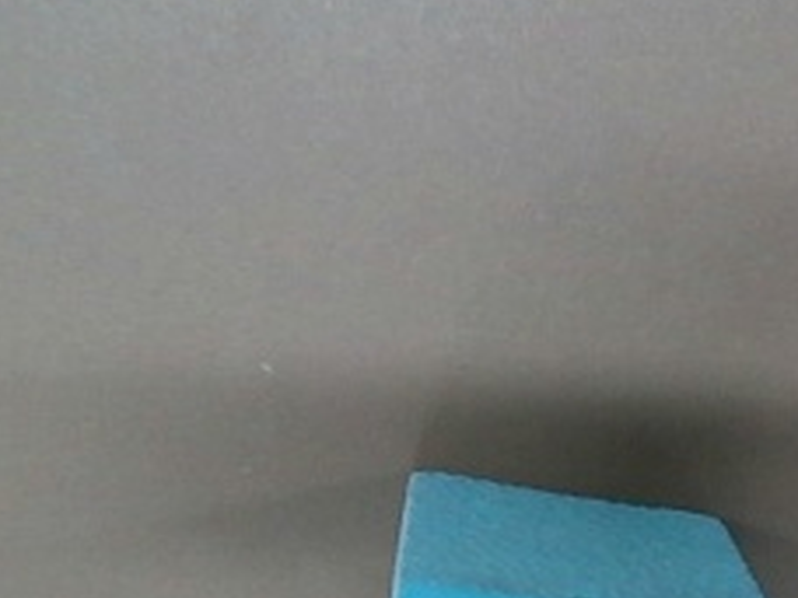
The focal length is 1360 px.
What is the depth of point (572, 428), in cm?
25.0
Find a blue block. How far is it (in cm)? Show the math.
Location: (491, 554)
Opposite edges: (401, 545), (756, 584)
Apparent span = √((756 - 401)² + (584 - 545)²) = 357 px
Real span ≈ 5.9 cm
Distance = focal length · real span / apparent span = 1360 · 5.9 / 357 = 22.5 cm
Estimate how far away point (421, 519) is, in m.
0.22
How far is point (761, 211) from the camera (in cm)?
24.4
